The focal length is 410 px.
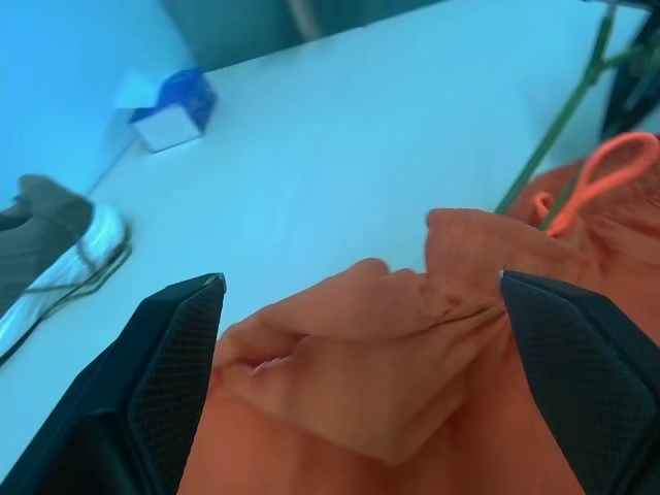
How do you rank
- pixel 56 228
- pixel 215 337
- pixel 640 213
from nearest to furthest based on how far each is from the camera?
pixel 215 337 → pixel 640 213 → pixel 56 228

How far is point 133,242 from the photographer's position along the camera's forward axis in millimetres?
460

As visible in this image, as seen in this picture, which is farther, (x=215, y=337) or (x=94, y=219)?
(x=94, y=219)

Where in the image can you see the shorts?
[361,382]

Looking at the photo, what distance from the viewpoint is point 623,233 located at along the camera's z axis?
214 millimetres

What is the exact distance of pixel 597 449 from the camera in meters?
0.07

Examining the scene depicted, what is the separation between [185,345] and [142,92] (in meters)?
0.62

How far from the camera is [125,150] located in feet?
2.14

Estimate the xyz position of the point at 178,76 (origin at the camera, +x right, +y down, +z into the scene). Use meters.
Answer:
(-0.222, -0.254, 0.594)

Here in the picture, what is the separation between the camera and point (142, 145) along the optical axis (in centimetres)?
64.2

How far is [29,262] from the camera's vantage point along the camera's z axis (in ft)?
1.28

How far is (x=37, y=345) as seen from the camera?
394mm

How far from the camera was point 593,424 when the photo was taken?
0.227ft

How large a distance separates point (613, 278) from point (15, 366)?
490mm

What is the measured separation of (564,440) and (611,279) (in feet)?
0.55

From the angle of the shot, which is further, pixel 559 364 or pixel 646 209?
pixel 646 209

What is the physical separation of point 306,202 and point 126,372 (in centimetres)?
33.9

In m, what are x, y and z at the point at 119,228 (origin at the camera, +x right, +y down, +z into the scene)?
(-0.228, -0.022, 0.437)
